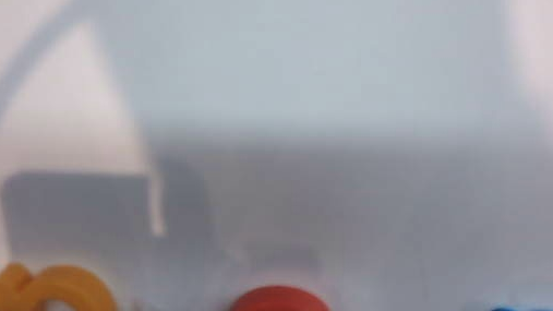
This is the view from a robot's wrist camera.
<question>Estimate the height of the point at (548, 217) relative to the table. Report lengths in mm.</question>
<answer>Its height is 0 mm.</answer>
